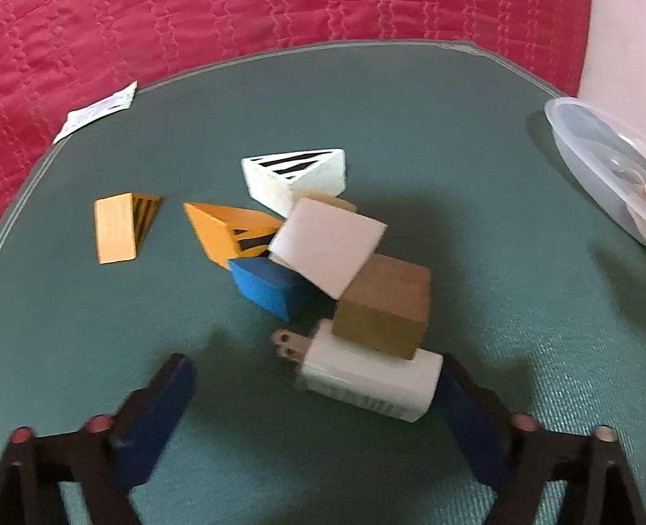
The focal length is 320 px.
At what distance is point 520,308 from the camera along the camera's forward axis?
13.3 centimetres

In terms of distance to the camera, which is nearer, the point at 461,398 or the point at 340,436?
the point at 461,398

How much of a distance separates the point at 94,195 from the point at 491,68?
1.743ft

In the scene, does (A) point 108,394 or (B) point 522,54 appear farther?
(B) point 522,54

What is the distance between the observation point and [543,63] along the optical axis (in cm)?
56.2

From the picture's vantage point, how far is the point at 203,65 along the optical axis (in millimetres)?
440

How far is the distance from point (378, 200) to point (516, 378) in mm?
123

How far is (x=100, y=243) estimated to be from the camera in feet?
0.548

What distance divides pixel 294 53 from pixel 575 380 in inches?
20.27

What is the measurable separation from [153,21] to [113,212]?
0.456 meters

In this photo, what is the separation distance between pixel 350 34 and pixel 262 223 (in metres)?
0.527

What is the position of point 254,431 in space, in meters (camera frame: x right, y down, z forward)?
(-0.026, 0.064, 0.109)

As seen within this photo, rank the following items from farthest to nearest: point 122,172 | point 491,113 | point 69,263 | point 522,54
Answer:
1. point 522,54
2. point 491,113
3. point 122,172
4. point 69,263

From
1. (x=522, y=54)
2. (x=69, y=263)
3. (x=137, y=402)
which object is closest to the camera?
(x=137, y=402)

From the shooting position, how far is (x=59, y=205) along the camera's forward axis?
0.739 feet

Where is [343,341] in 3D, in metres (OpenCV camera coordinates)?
(0.006, 0.024, 0.098)

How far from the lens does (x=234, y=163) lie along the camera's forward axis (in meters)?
0.225

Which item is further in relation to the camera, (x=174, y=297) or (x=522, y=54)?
(x=522, y=54)

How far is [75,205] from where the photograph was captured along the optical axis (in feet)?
0.718

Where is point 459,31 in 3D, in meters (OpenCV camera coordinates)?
(0.290, -0.484, 0.501)

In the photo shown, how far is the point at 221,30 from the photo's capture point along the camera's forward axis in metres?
0.423

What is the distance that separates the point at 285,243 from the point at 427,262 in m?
0.072

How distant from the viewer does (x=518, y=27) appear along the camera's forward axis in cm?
49.1
